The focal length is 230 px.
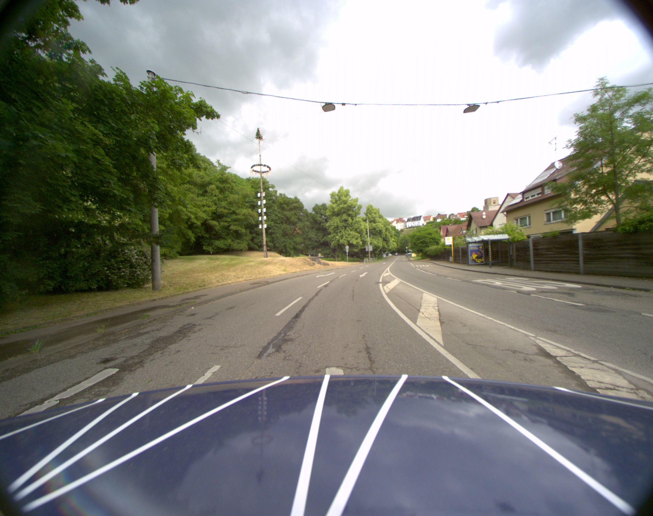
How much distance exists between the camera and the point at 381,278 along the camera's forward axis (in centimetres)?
1655

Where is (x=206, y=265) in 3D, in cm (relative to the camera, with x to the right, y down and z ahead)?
(-1127, 44, 2130)

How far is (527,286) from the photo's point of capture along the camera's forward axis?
409 inches

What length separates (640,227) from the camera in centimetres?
894

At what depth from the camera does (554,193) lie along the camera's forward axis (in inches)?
467

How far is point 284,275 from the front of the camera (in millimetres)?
20361

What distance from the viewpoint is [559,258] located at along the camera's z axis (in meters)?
12.5

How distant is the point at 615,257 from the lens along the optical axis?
32.5 feet

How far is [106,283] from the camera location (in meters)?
9.65

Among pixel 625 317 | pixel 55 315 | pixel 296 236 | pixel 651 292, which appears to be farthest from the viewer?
pixel 296 236

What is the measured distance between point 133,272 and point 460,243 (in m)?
29.2

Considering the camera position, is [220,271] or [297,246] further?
[297,246]

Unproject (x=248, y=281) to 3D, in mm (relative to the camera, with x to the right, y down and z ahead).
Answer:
(-5443, 1395, 15681)

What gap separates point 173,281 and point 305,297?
8.64m

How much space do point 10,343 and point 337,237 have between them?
133ft

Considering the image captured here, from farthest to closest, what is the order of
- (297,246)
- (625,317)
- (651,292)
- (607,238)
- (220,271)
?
(297,246) → (220,271) → (607,238) → (651,292) → (625,317)

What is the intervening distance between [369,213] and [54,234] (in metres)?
59.1

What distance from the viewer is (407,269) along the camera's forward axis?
25507 mm

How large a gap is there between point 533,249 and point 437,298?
34.5 ft

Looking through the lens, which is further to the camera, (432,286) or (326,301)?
(432,286)

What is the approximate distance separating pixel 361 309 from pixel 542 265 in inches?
526

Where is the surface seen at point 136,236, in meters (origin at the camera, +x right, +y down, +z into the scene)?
(-6.54, -0.82, 7.82)

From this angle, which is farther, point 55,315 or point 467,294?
point 467,294
